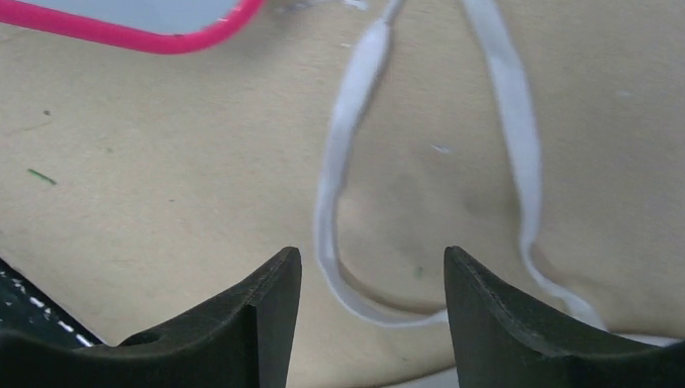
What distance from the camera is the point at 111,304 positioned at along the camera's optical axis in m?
0.249

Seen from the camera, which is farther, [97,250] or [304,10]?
[97,250]

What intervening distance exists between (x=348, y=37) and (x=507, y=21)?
50 mm

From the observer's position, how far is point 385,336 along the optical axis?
208 mm

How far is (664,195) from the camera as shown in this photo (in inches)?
5.55

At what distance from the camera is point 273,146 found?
0.564 feet

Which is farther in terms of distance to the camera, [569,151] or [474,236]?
[474,236]

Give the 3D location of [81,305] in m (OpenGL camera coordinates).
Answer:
(-0.148, -0.064, -0.257)

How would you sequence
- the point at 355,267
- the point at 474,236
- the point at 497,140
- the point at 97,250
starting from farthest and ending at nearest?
1. the point at 97,250
2. the point at 355,267
3. the point at 474,236
4. the point at 497,140

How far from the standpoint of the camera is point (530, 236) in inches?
6.36

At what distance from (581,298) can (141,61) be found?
0.193 metres

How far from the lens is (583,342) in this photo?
0.219ft

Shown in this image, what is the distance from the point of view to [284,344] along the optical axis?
0.122 meters

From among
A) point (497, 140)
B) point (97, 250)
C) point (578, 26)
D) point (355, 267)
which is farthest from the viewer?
point (97, 250)

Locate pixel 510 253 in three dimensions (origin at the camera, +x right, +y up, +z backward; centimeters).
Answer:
(6.6, -2.3, -16.8)

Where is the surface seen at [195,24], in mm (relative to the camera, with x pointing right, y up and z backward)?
(-39, 45, -121)

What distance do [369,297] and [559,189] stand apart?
0.094 m

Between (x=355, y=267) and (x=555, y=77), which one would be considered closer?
(x=555, y=77)

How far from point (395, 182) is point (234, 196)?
69mm

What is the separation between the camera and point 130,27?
11.4 cm

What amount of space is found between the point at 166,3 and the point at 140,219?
124 millimetres

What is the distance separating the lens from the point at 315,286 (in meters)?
0.203
